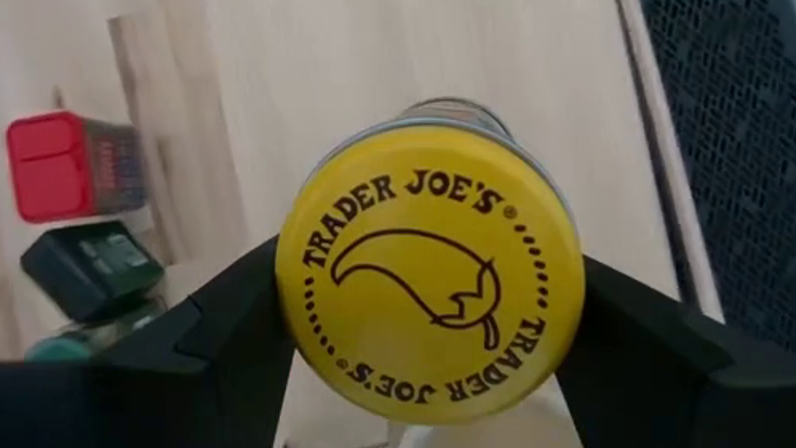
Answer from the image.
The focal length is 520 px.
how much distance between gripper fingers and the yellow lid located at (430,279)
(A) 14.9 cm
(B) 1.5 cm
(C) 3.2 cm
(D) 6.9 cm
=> C
